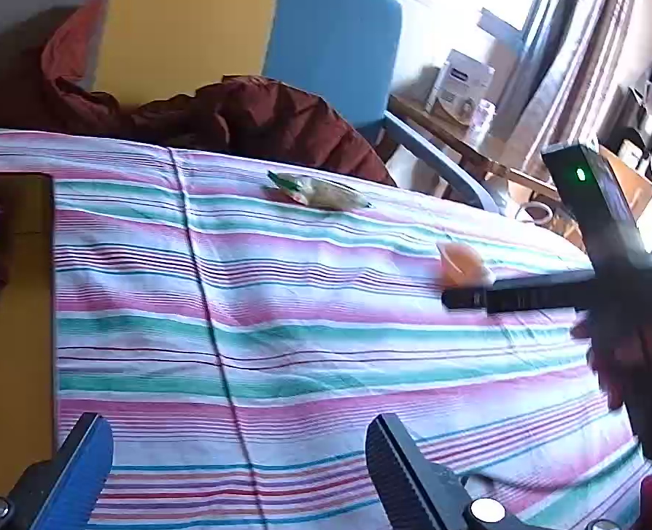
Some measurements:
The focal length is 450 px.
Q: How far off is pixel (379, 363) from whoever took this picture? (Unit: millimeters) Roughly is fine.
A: 310
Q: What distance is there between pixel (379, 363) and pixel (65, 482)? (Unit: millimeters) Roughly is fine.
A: 256
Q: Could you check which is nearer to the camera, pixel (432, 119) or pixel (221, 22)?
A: pixel (221, 22)
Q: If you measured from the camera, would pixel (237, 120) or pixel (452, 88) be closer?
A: pixel (237, 120)
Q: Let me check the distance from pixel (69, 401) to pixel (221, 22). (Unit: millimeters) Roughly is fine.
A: 950
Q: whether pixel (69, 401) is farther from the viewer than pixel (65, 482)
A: Yes.
